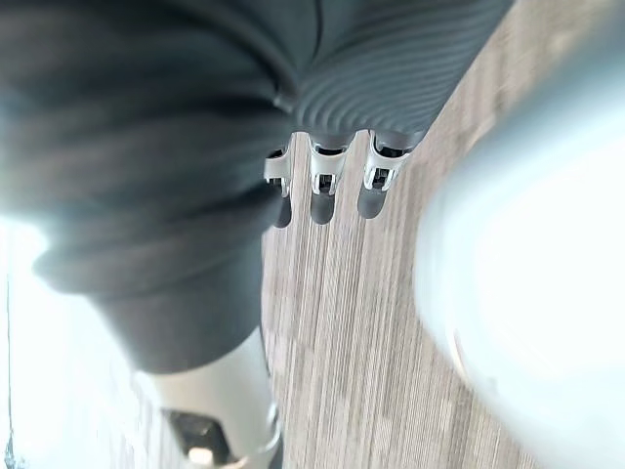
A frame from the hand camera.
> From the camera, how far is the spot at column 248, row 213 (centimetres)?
Around 5.7 cm.
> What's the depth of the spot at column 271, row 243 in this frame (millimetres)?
Roughly 853 mm from the viewpoint.
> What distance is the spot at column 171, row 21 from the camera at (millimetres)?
Estimated at 39 mm.
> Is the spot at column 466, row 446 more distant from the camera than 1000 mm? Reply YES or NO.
NO.
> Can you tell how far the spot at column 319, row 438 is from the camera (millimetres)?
About 752 mm from the camera.
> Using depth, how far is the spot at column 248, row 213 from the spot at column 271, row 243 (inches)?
approx 31.5 in
